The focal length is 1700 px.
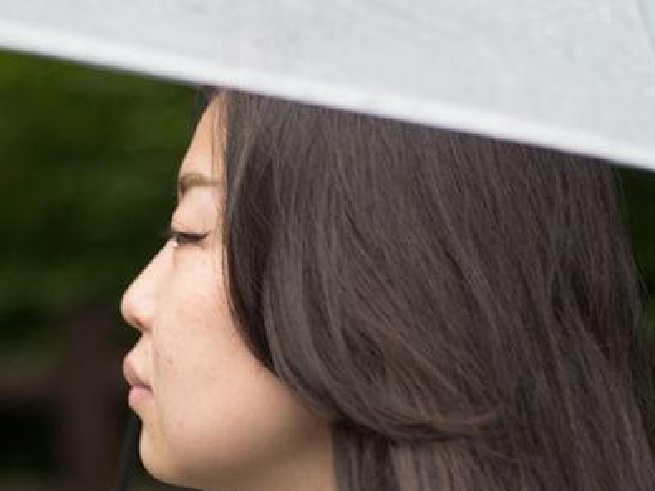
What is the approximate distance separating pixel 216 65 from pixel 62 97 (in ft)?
18.2

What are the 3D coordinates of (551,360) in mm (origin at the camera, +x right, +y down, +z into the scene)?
(215, 111, 1646)

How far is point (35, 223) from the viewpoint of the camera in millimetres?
6650

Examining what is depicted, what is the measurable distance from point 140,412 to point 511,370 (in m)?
0.39

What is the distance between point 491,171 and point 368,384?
0.79 ft

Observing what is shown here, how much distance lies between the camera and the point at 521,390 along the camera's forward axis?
1.62m

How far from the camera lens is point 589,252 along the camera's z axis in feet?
5.58

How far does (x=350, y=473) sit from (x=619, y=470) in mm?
272

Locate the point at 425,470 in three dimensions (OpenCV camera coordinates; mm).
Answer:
(90, 207, 1564)

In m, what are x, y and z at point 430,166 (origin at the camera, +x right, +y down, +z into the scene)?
(0.10, -0.07, 1.61)

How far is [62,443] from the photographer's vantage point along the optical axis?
5.97 m

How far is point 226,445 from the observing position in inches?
64.8

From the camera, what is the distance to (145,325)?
1.70m

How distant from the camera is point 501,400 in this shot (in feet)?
5.22

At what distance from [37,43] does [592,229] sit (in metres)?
0.63

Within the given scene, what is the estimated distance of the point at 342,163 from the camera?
159 centimetres

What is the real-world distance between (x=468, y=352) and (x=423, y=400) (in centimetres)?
6

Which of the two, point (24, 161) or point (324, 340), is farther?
point (24, 161)

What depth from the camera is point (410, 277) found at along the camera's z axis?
158 centimetres
